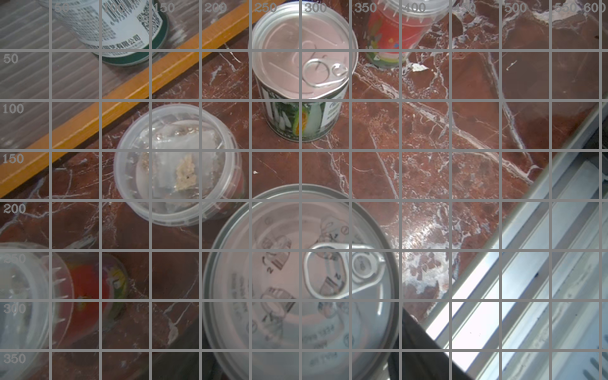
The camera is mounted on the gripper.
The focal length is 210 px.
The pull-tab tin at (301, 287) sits 82 mm from the camera.
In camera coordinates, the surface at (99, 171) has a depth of 187 mm.
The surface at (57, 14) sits 148 mm from the camera.
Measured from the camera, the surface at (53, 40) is 209 mm away.
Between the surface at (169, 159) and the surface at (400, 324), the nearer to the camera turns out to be the surface at (400, 324).
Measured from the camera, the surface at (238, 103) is 205 mm away.
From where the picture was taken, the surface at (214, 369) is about 82 mm away.
